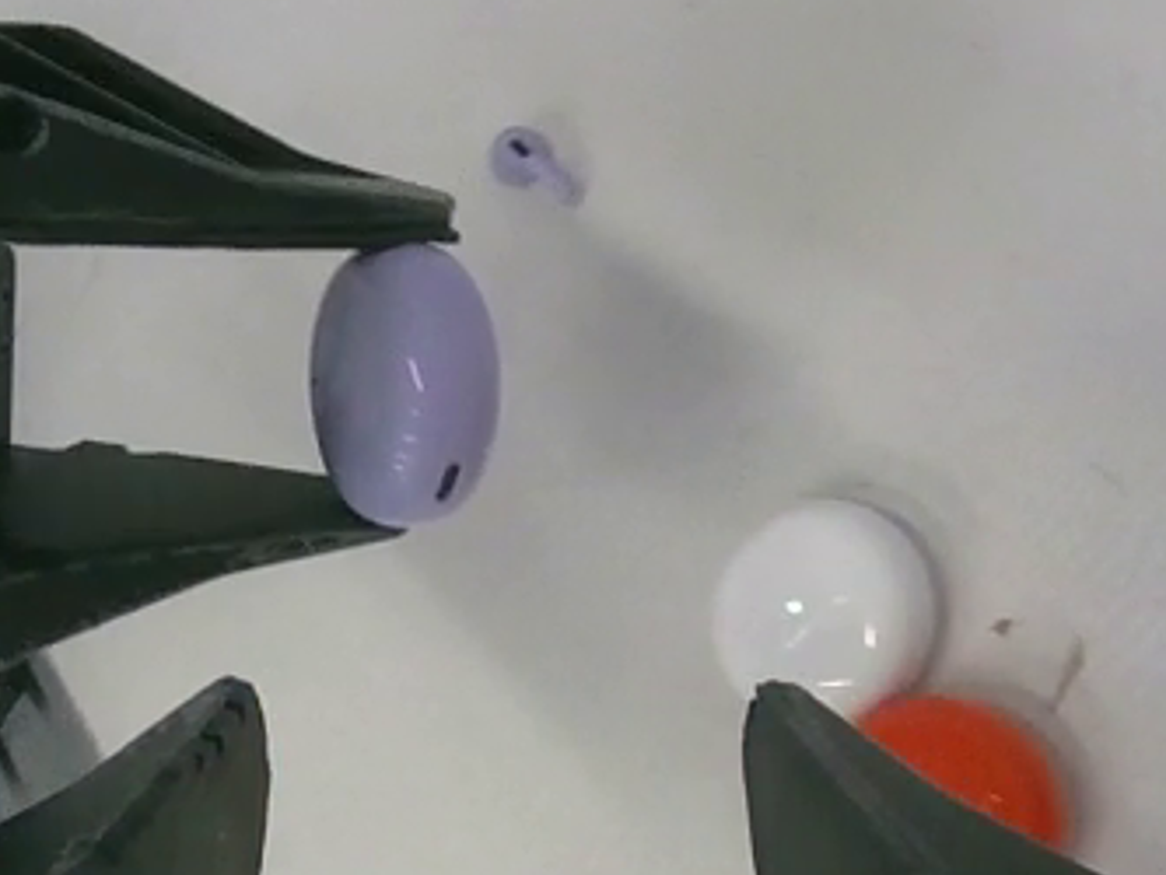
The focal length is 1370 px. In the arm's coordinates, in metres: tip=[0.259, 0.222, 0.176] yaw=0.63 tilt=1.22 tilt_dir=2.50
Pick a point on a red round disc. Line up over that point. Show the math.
Red round disc: pixel (961, 743)
Going straight down, the gripper lands at: (993, 769)
Error right in the image: about -0.005 m
Error up in the image: about 0.005 m
Image right, in the arm's axes = (cos(yaw), sin(yaw)) = (cos(0.63), sin(0.63)) = (0.808, 0.589)
Image up, in the arm's axes = (-sin(yaw), cos(yaw)) = (-0.589, 0.808)
Move = error right * image right + error up * image up = -0.005 * (0.808, 0.589) + 0.005 * (-0.589, 0.808) = (-0.007, 0.001) m
New position = tip + move = (0.259, 0.222) + (-0.007, 0.001) = (0.252, 0.223) m
Length of the move = sqrt((-0.007)^2 + 0.001^2) = 0.007 m
Lined up before the move (within 0.02 m)? 0.007 < 0.02, so yes
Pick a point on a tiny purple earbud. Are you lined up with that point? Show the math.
Tiny purple earbud: pixel (526, 162)
Going straight down, the gripper lands at: (993, 769)
Error right in the image: about -0.116 m
Error up in the image: about 0.167 m
Image right, in the arm's axes = (cos(yaw), sin(yaw)) = (cos(0.63), sin(0.63)) = (0.808, 0.589)
Image up, in the arm's axes = (-sin(yaw), cos(yaw)) = (-0.589, 0.808)
Move = error right * image right + error up * image up = -0.116 * (0.808, 0.589) + 0.167 * (-0.589, 0.808) = (-0.192, 0.067) m
New position = tip + move = (0.259, 0.222) + (-0.192, 0.067) = (0.067, 0.289) m
Length of the move = sqrt((-0.192)^2 + 0.067^2) = 0.203 m
Lined up (within 0.02 m)? 0.203 >= 0.02, so no
